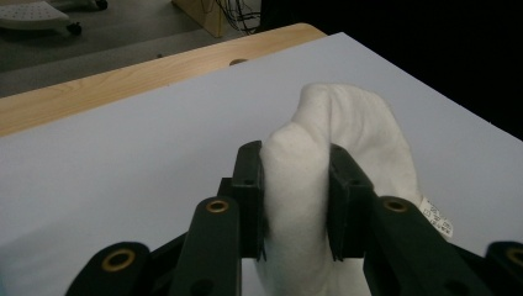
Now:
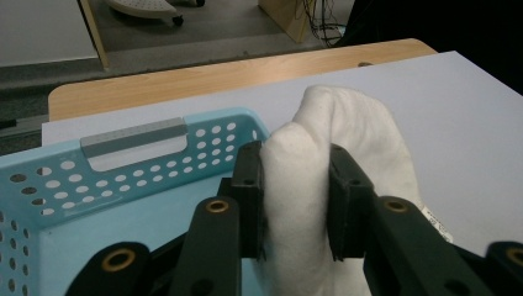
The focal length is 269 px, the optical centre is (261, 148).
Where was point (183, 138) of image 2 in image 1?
out of view
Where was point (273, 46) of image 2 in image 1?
[190, 44]
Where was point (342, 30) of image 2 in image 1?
[259, 18]
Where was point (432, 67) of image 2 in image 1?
[315, 54]
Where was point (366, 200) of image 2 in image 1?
on the gripper
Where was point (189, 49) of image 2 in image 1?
[92, 61]
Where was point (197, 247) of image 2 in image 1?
on the gripper
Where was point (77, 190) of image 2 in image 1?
out of view
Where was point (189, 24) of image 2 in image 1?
[90, 31]
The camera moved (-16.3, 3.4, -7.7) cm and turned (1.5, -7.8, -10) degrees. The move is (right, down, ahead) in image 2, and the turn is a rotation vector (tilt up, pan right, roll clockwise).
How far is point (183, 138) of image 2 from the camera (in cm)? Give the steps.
In image 1: out of view, so can't triangulate
Depth ≈ 32.7 cm
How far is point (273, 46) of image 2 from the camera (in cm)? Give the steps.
In image 1: (190, 44)
Lens distortion: small
Corrected for the turn = (190, 44) rotated by (-1.5, 7.8, 10) degrees = (246, 47)
Shift in x = 246 - 273 = -27 px
Pixels from centre = 246 - 261 = -15 px
Depth = (focal length · move right - pixels from centre · move ahead) / shift = (269 · (-16.3) - (-15) · (-7.7)) / (-27) = (-4384.7 - 115.5) / (-27) = -4500.2 / (-27) = 166.7 cm
